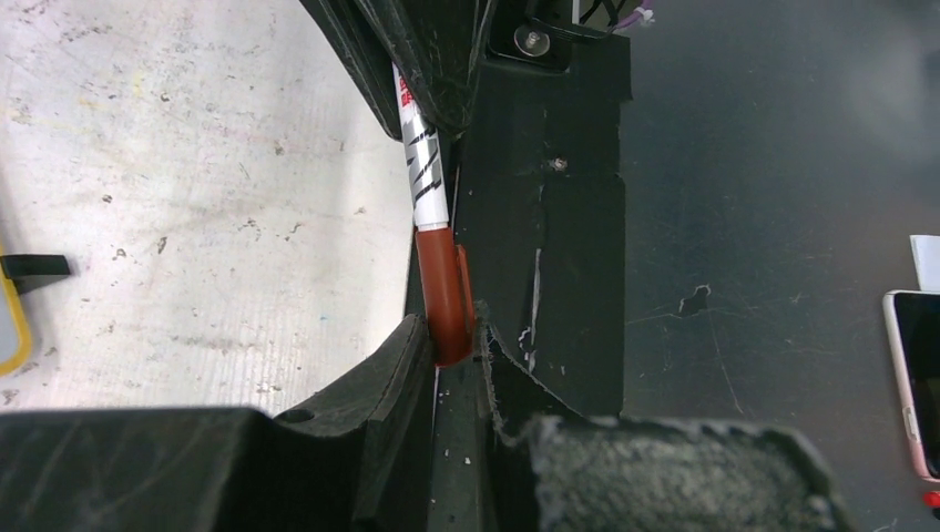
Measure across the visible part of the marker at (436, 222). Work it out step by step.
Actual span ~ 7.3 cm
Edge pixels: (419, 109), (457, 362)
Span in the image = sqrt((457 - 419)**2 + (362 - 109)**2) = 256 px
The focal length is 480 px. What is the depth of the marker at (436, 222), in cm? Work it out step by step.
Distance from the camera = focal length * actual span / span in the image = 480 * 7.3 / 256 = 13.7 cm
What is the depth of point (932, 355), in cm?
39.8
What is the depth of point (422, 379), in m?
0.12
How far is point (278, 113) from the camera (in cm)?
33.4
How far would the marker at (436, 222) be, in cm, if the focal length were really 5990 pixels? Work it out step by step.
Distance from the camera = focal length * actual span / span in the image = 5990 * 7.3 / 256 = 170.8 cm
